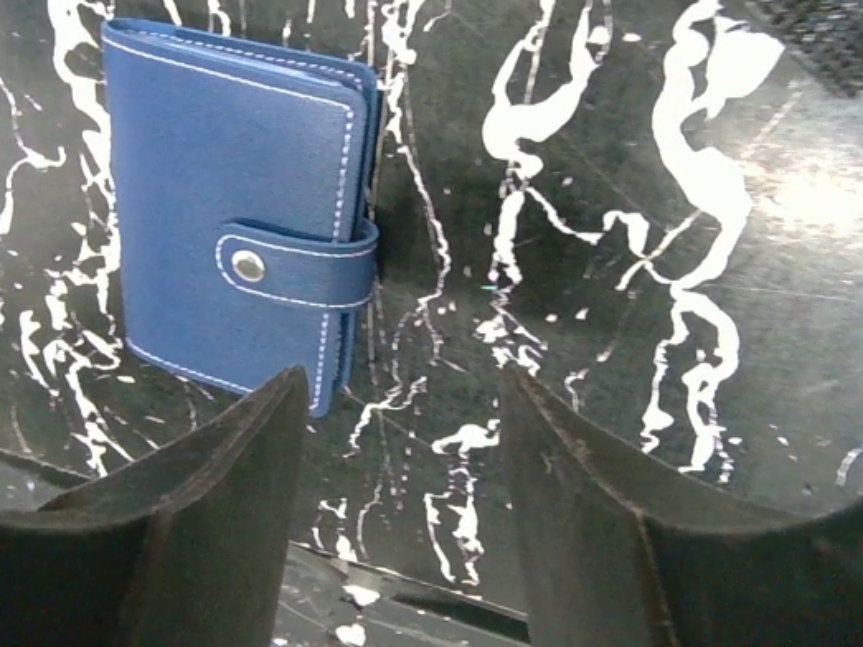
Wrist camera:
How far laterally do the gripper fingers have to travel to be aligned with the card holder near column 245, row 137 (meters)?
left 0.040
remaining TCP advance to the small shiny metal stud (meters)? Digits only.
0.040
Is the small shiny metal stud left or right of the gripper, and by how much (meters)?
left 0.042
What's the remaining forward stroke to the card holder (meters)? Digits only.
0.055
